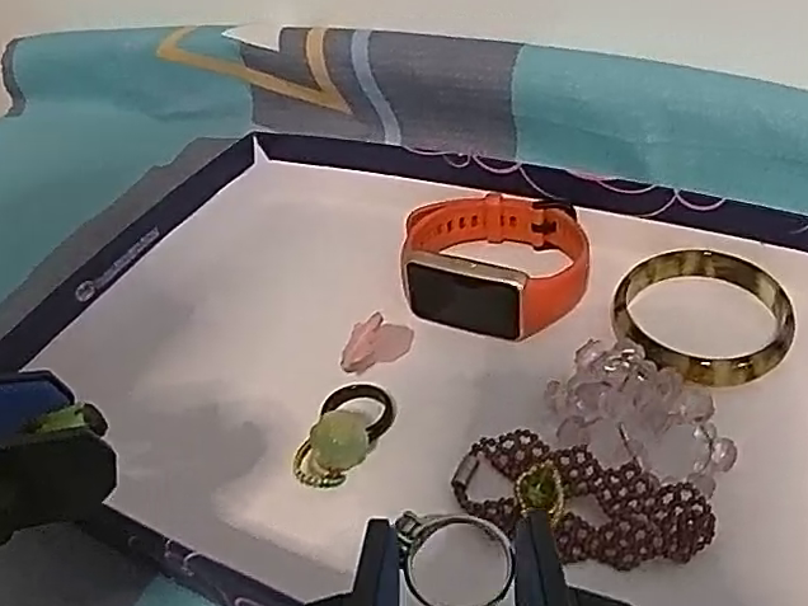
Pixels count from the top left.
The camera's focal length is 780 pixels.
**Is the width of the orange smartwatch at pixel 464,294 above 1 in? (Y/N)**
Y.

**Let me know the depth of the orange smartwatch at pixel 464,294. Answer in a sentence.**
From the viewpoint of this photo, the orange smartwatch at pixel 464,294 is 10.0 in away.

